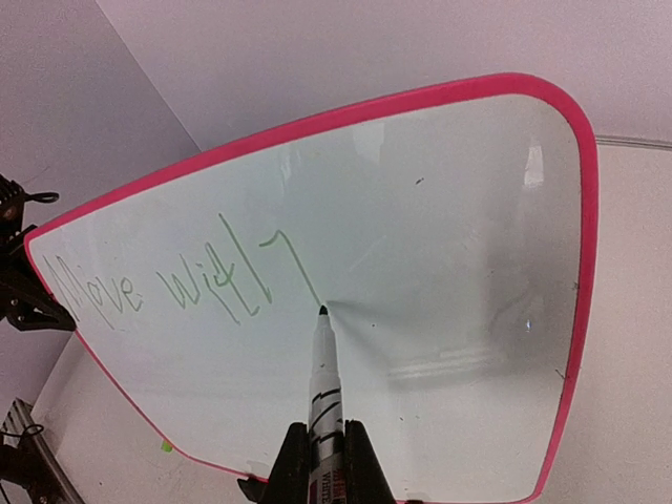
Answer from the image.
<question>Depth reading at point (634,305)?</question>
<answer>Looks like 26.4 centimetres.</answer>
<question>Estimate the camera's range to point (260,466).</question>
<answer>Estimated at 26.9 centimetres.</answer>
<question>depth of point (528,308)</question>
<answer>Point (528,308) sits about 11.3 centimetres away.</answer>
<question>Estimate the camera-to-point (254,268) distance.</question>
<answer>I'd estimate 14.3 centimetres.</answer>
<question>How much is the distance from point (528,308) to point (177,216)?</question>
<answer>Roughly 14.0 centimetres in a straight line.</answer>
